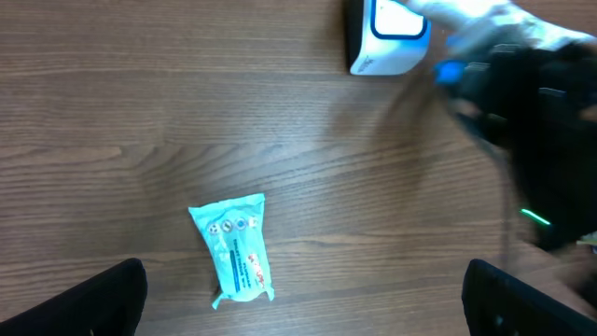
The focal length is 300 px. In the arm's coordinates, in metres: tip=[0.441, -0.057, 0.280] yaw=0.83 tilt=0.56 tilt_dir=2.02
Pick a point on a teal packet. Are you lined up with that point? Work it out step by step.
Teal packet: pixel (238, 247)
Spot straight below the gripper: (247, 210)
Offset right in the image ≈ -0.010 m
Offset up in the image ≈ -0.042 m
Image right, in the arm's axes = (cos(yaw), sin(yaw)) = (cos(0.83), sin(0.83)) = (0.675, 0.738)
Image up, in the arm's axes = (-sin(yaw), cos(yaw)) = (-0.738, 0.675)
Move = offset right × image right + offset up × image up = -0.010 × (0.675, 0.738) + (-0.042) × (-0.738, 0.675) = (0.024, -0.036) m
New position = tip + move = (0.441, -0.057) + (0.024, -0.036) = (0.465, -0.093) m
Length of the move = √(0.024² + (-0.036)²) = 0.043 m
Lined up (within 0.02 m)? 0.043 ≥ 0.02, so no
